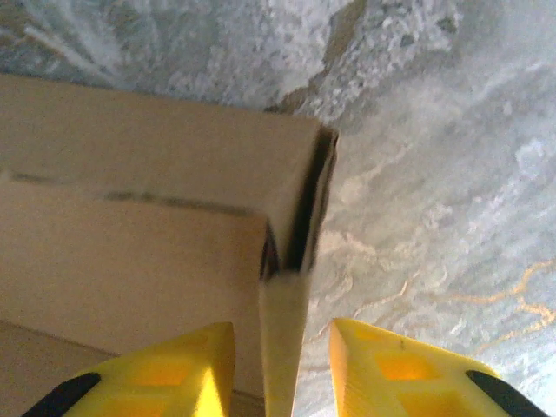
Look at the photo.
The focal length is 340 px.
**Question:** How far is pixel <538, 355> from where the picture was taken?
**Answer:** approximately 9.9 cm

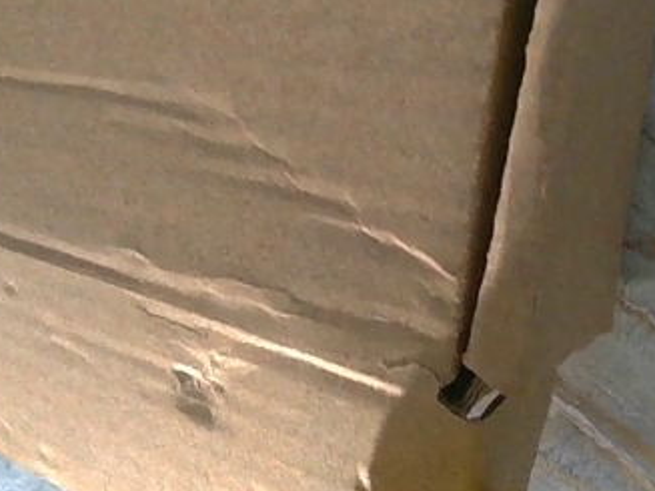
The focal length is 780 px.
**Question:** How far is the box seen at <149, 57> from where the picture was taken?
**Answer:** approximately 10.6 cm

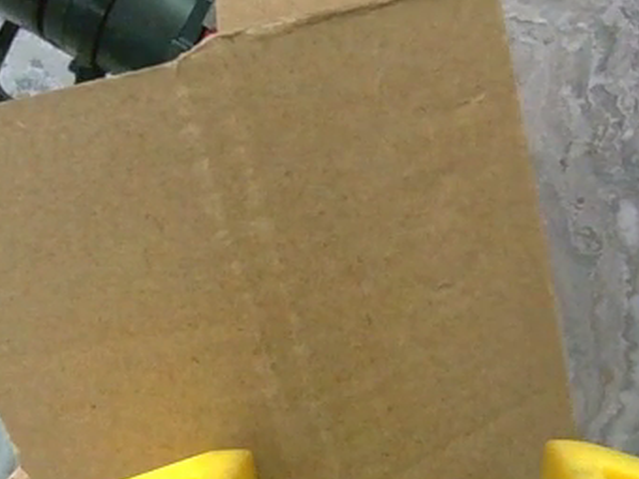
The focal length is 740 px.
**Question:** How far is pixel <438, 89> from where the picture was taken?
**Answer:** approximately 9.1 cm

